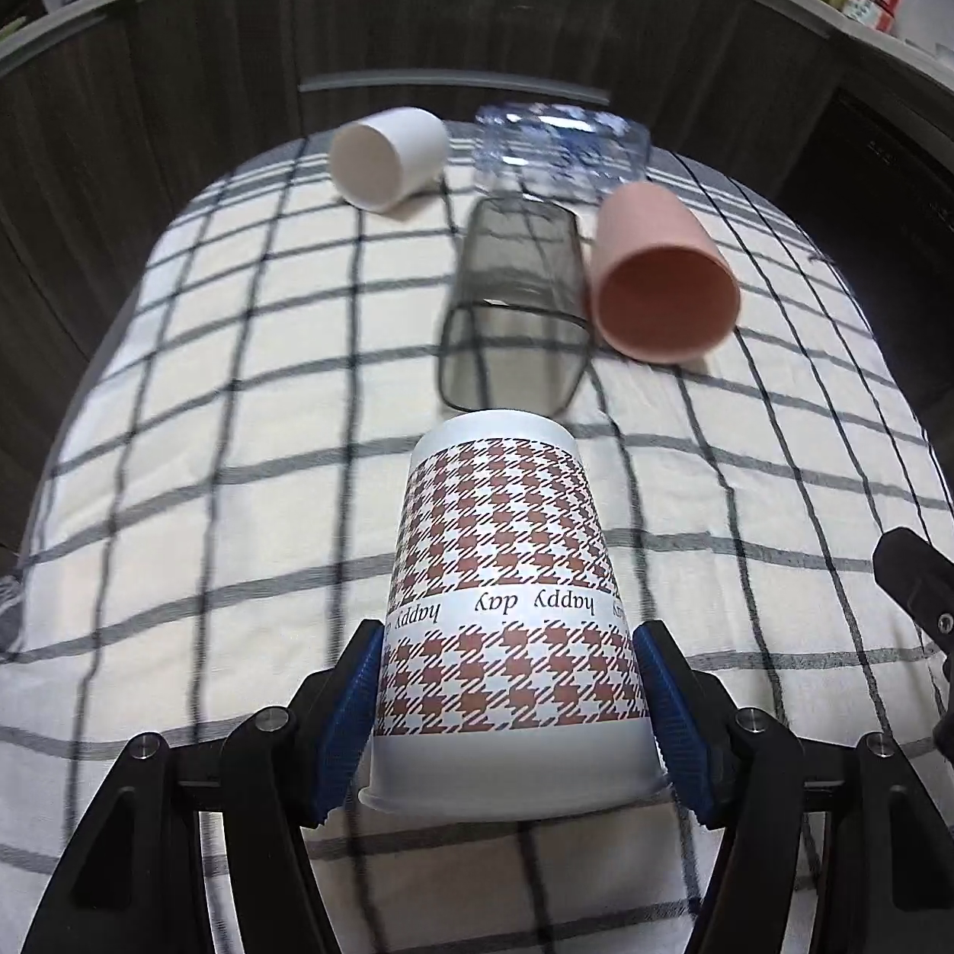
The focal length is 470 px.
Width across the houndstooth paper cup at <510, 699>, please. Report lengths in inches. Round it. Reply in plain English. The real width of the houndstooth paper cup at <510, 699> is roughly 2 inches.
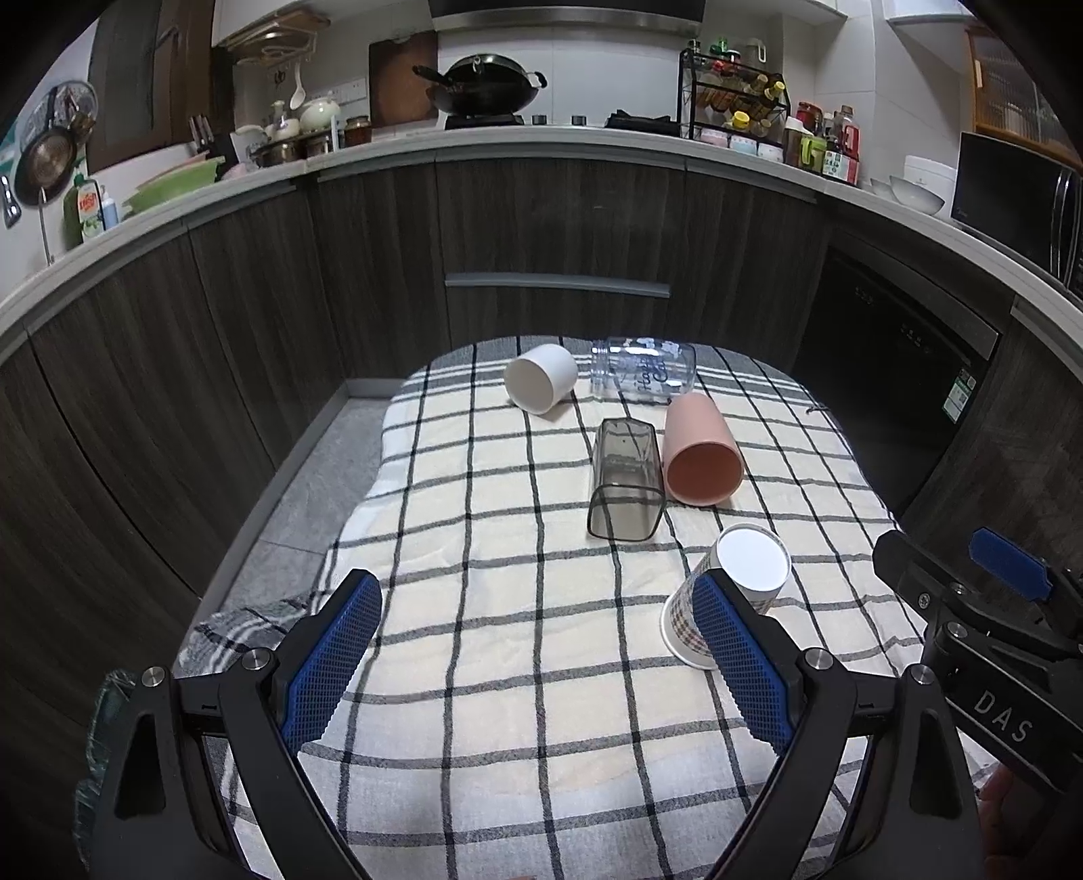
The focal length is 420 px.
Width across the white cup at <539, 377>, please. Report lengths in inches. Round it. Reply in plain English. The real width of the white cup at <539, 377> is roughly 3 inches.
